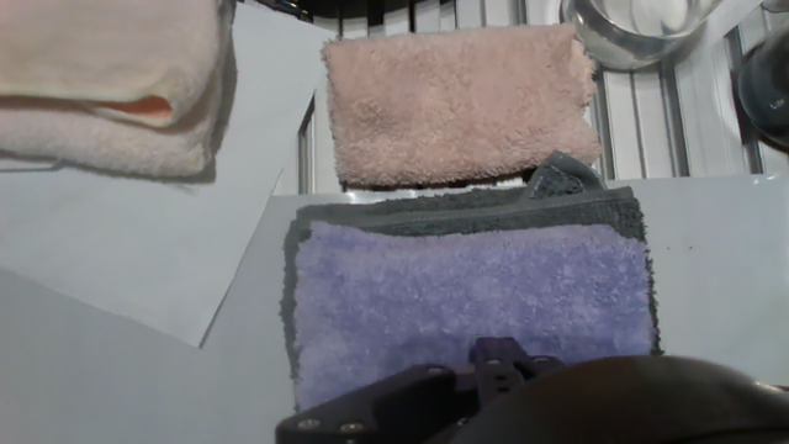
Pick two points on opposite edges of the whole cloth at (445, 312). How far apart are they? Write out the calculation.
Physical size ≈ 15.5 cm
Edge pixels: (295, 315), (648, 309)
Size in pixels = √((648 − 295)² + (315 − 309)²) = 353 px
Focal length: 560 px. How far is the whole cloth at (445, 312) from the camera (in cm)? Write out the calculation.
Distance = focal length × physical size ÷ size in pixels = 560 × 15.5 ÷ 353 = 24.6 cm
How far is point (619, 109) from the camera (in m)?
0.348
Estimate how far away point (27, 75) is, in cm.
29.7
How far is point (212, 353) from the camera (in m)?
0.323
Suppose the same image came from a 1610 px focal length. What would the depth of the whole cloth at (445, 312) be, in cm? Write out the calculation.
Distance = focal length × physical size ÷ size in pixels = 1610 × 15.5 ÷ 353 = 70.7 cm
